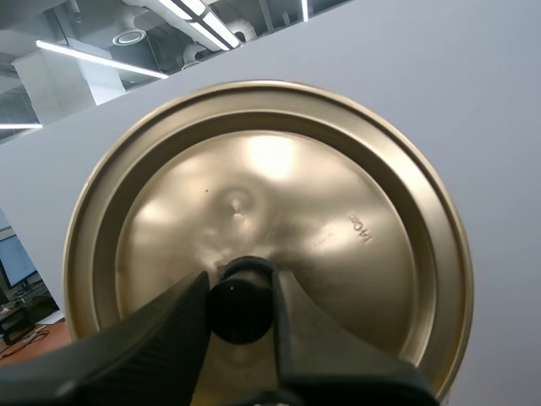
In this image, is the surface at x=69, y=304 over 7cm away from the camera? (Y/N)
Y
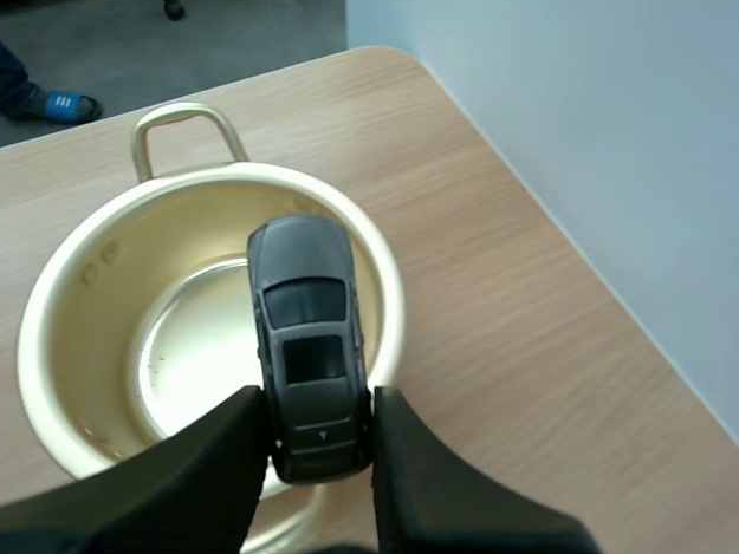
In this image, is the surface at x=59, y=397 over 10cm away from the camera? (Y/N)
Y
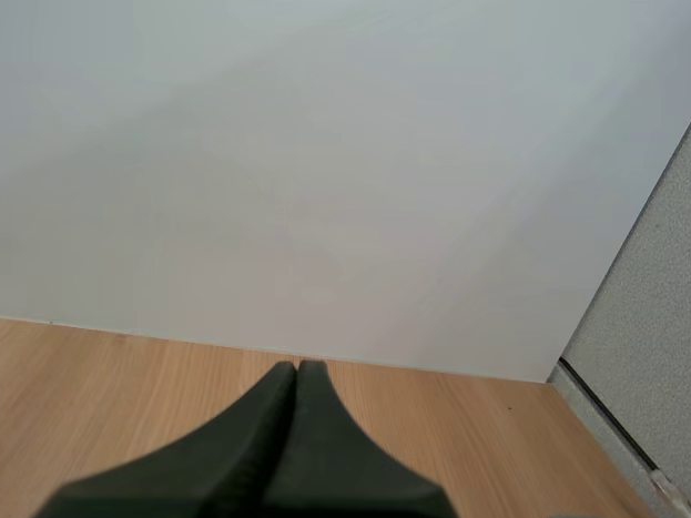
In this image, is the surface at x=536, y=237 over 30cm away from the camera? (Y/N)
Y
